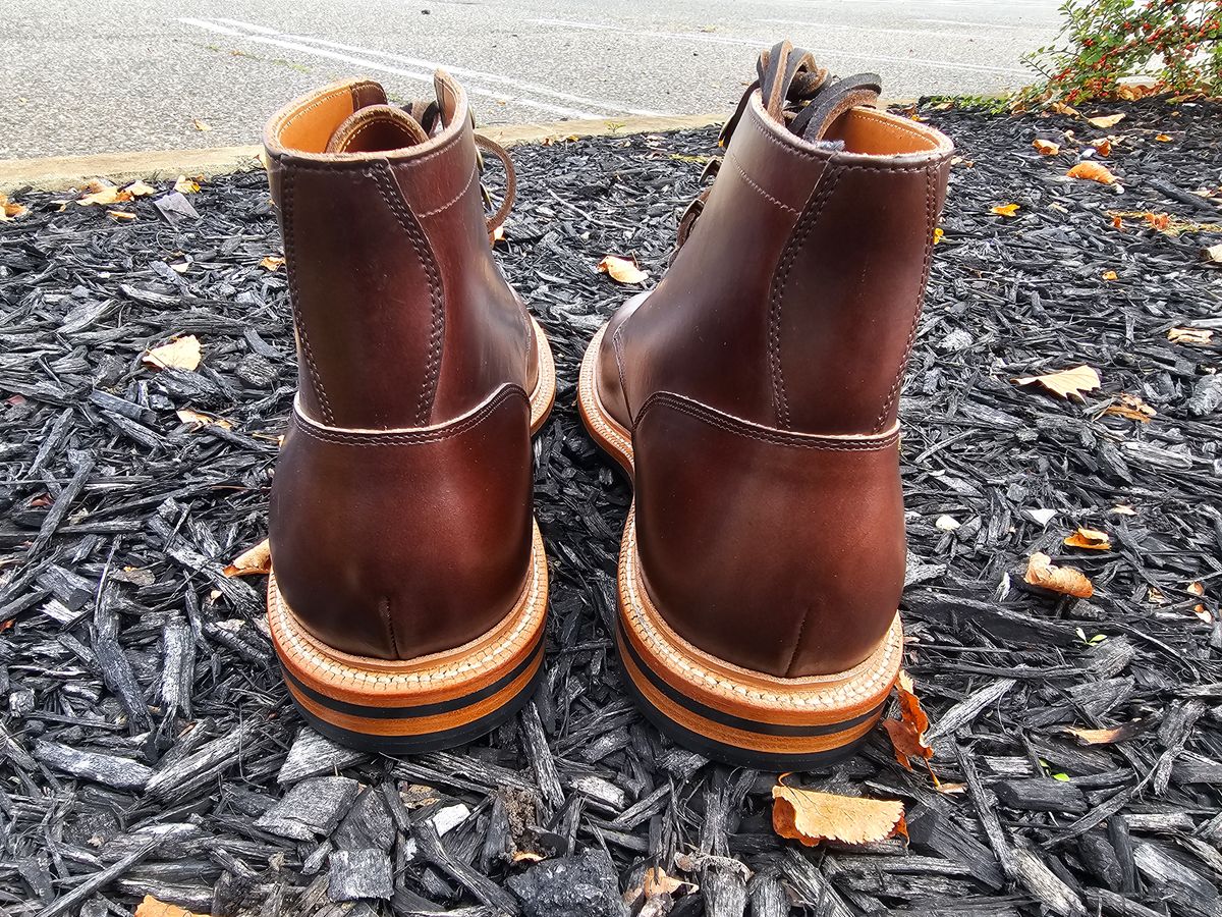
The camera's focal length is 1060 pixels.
Input: Give me the range from the camera to the brown leather boot located at (775, 424). Tell me briefly.
Output: About 11.2 in from the camera.
